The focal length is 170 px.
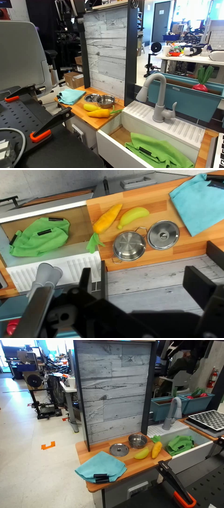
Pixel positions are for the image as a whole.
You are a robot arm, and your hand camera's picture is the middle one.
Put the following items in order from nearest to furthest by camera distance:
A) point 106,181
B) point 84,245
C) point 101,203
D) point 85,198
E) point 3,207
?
point 101,203 < point 85,198 < point 84,245 < point 106,181 < point 3,207

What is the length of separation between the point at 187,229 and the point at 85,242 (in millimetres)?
338

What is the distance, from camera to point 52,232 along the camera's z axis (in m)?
0.577

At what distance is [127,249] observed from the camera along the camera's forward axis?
1.744 feet

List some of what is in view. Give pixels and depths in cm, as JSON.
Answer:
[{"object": "faucet", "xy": [45, 275], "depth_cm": 38.9}]

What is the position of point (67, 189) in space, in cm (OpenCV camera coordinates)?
(-25.3, -36.7, 96.7)

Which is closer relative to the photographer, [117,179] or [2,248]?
[2,248]

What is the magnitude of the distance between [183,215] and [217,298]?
0.420 m

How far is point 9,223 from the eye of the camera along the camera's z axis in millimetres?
578

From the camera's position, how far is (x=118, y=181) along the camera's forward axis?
0.834m

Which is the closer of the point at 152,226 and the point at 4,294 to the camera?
the point at 152,226

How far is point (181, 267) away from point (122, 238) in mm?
197

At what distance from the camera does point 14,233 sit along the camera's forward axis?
1.945 ft

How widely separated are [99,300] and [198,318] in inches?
2.06

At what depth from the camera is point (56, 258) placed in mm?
546

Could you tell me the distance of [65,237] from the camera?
56.7cm

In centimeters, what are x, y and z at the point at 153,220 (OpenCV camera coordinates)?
(11.9, -9.6, 49.6)

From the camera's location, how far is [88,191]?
27.33 inches
